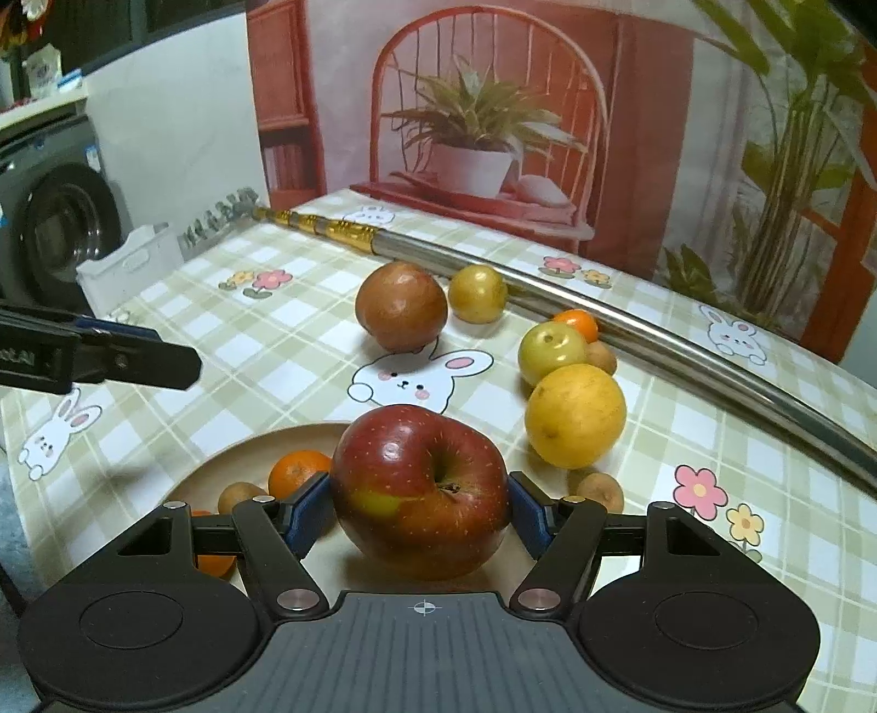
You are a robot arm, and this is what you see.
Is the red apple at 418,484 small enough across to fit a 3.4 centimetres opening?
No.

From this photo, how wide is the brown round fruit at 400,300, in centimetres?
Approximately 6.4 centimetres.

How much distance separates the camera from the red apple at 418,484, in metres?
I'd say 0.113 metres.

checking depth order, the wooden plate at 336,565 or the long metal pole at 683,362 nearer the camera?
The wooden plate, by the look of it.

